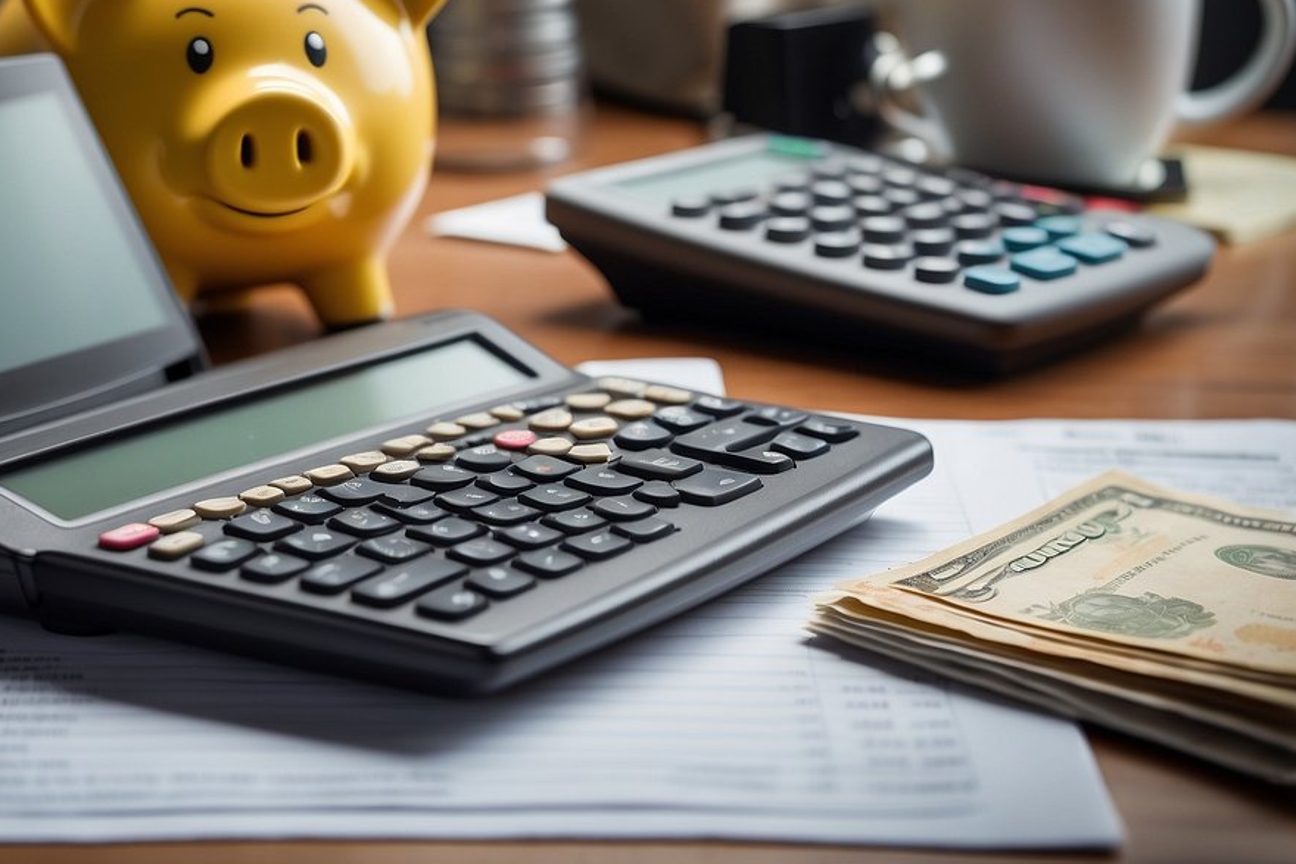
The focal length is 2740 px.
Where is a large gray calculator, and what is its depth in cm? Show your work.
Position in the image: (872, 252)
Edge pixels: (545, 209), (1193, 278)
Size in pixels = √((1193 - 545)² + (278 - 209)²) = 652 px
True size ≈ 16.1 cm
Distance from the camera = focal length × true size / size in pixels = 2740 × 16.1 / 652 = 67.7 cm
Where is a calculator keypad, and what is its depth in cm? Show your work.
Position in the image: (491, 501)
Edge pixels: (105, 548), (854, 430)
Size in pixels = √((854 - 105)² + (548 - 430)²) = 758 px
True size ≈ 14.5 cm
Distance from the camera = focal length × true size / size in pixels = 2740 × 14.5 / 758 = 52.4 cm
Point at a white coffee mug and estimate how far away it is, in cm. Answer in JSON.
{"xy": [1066, 24], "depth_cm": 77.5}
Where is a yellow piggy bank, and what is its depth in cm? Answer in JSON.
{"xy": [251, 69], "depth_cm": 63.2}
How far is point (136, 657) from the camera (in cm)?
50.4
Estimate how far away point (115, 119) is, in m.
0.64
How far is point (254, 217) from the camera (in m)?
0.64
